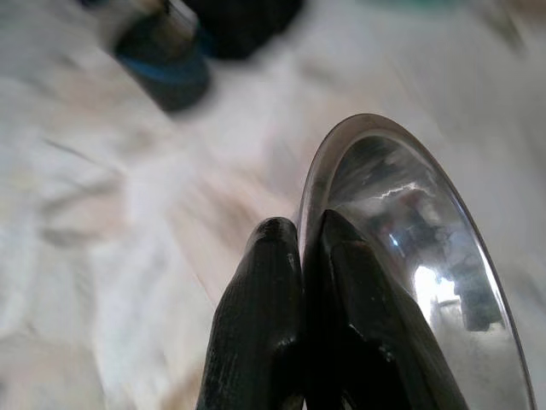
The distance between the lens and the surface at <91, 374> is 33 in.
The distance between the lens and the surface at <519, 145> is 35 in.
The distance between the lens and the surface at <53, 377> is 34 in.
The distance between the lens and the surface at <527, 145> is 35 in.
